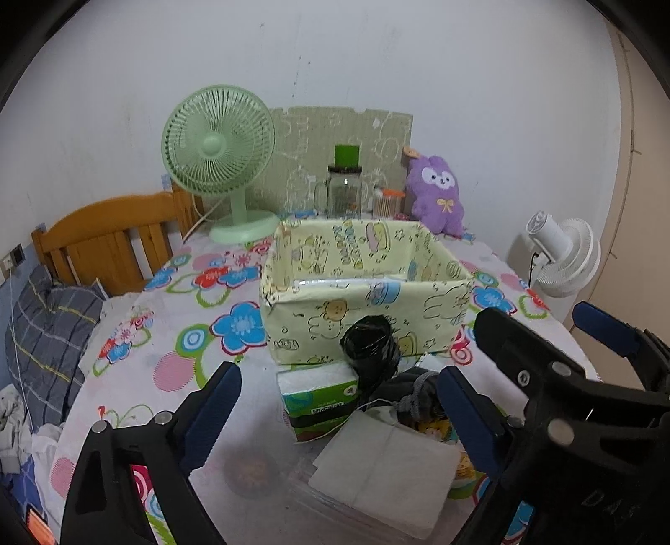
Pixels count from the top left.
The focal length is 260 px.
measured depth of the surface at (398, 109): 51.7 cm.
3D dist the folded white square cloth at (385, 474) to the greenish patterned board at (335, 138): 65.7 cm.
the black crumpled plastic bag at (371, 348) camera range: 16.4 cm.
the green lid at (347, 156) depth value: 47.2 cm.
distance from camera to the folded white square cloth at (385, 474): 12.9 cm.
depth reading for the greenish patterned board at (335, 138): 55.9 cm.
